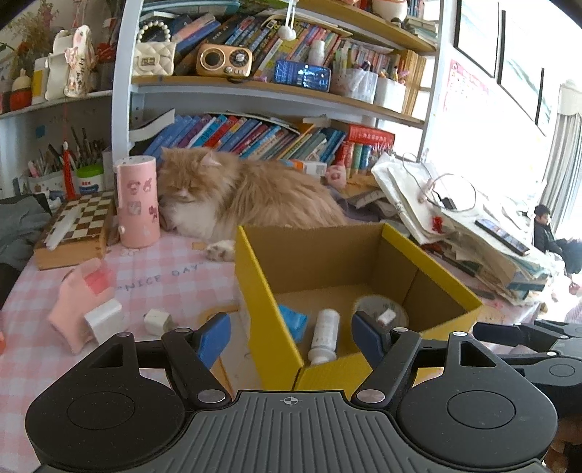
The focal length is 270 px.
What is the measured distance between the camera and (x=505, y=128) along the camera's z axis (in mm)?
1429

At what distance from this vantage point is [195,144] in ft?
2.120

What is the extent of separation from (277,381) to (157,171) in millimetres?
481

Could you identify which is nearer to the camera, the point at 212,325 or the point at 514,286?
the point at 212,325

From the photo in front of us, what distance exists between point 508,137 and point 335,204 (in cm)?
202.4

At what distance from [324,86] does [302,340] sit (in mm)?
638

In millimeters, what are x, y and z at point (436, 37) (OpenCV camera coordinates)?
(495, -734, 619)

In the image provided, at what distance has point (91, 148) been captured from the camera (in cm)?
61.9

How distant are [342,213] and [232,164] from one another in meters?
0.255

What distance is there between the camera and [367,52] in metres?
0.694

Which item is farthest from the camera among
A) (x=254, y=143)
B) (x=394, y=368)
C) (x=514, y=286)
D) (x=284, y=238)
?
(x=254, y=143)

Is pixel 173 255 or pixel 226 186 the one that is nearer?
pixel 173 255

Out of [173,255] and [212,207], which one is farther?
[212,207]

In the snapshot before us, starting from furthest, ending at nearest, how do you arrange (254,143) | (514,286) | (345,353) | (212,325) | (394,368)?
(254,143), (514,286), (345,353), (212,325), (394,368)

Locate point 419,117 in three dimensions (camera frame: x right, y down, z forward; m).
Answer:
(0.473, -0.494, 0.845)

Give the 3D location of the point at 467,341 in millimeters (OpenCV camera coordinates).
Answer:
(63, 33, 79)

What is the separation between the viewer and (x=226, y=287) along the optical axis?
1.345 ft

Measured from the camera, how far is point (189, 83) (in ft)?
1.713

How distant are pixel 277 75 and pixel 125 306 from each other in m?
0.622

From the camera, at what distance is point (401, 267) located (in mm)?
387

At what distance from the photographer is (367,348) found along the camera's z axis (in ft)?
0.375

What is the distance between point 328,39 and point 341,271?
0.675 meters

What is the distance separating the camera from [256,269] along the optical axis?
0.848ft
